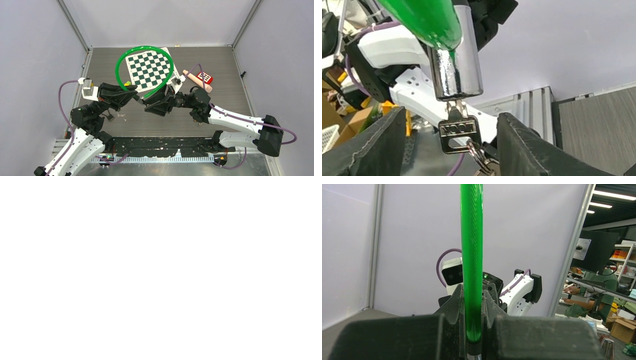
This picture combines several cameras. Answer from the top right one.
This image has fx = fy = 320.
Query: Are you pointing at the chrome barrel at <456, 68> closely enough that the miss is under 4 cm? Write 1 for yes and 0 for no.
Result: 1
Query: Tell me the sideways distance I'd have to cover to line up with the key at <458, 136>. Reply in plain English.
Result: Something like 0.5 cm right.
